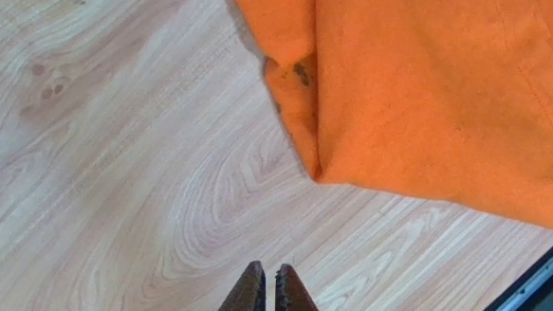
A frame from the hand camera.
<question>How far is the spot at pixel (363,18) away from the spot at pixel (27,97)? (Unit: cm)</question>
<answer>about 15.3 centimeters</answer>
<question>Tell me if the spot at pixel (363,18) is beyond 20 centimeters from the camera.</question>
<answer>yes</answer>
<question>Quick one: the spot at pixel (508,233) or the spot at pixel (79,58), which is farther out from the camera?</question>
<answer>the spot at pixel (508,233)</answer>
